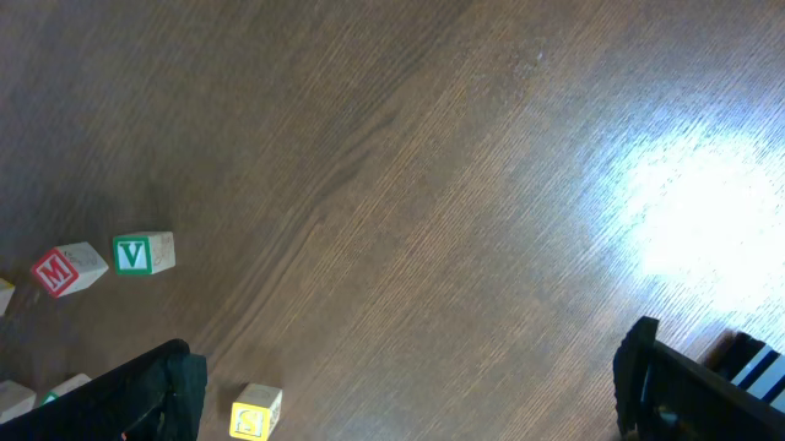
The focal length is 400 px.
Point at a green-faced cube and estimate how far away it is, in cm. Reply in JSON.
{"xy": [142, 249], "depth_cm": 30.4}
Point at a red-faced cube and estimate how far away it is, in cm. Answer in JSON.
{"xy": [71, 265], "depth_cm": 31.1}
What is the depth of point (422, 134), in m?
0.307
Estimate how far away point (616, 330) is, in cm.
31.2
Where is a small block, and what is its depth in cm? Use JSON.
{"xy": [258, 403], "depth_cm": 31.6}
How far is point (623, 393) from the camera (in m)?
0.088
